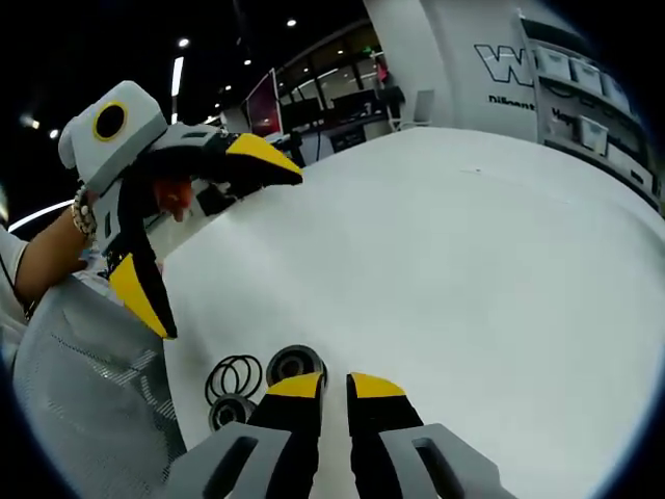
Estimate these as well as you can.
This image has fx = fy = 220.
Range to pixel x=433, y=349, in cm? 14 cm
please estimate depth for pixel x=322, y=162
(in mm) 646 mm
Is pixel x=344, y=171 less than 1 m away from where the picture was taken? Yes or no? yes
